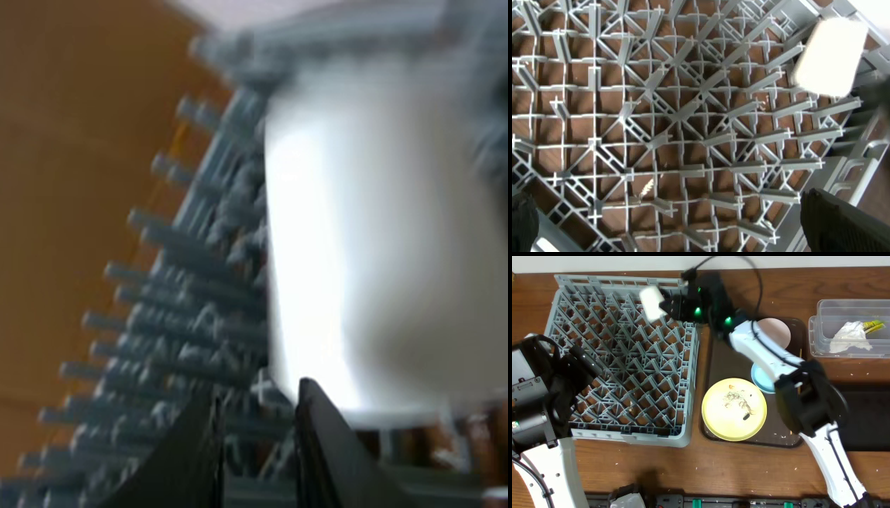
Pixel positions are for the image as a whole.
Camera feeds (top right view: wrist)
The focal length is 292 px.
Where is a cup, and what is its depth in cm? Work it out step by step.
Location: (832, 53)
Endpoints: (804, 47), (857, 64)
Span in the image = sqrt((857 - 804)^2 + (64 - 47)^2) = 56 px
True span: about 6.9 cm
Distance from the camera = focal length * true span / span in the image = 292 * 6.9 / 56 = 36.0 cm
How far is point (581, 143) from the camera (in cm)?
37.4
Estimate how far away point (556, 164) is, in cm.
36.2
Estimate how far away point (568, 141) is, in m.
0.372
